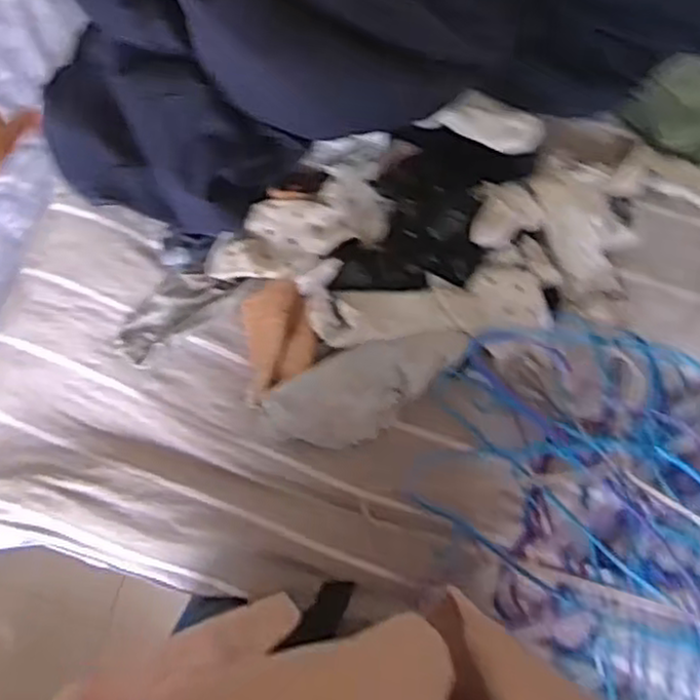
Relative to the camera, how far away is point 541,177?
718 mm

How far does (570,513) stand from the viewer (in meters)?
0.740

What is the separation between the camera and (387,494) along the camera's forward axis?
724 millimetres

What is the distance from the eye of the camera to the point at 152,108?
66.0cm

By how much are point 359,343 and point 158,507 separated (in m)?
0.241

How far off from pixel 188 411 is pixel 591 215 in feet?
1.406

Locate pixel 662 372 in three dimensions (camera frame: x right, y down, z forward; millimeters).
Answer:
(290, 12, 752)

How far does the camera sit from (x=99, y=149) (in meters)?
0.678

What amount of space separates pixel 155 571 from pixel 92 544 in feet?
0.208

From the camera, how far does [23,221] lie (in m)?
0.777

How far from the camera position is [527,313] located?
0.722 metres

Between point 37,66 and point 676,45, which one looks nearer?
point 676,45

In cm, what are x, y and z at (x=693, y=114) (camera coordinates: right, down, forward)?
(32.2, -22.6, 70.5)

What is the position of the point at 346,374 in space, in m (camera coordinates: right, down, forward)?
(-0.006, 0.018, 0.705)

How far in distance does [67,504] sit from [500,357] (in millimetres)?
429

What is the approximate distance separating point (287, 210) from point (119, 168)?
0.170m

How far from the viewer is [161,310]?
0.713 metres

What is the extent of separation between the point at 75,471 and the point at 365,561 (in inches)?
11.08

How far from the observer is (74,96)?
0.671 metres
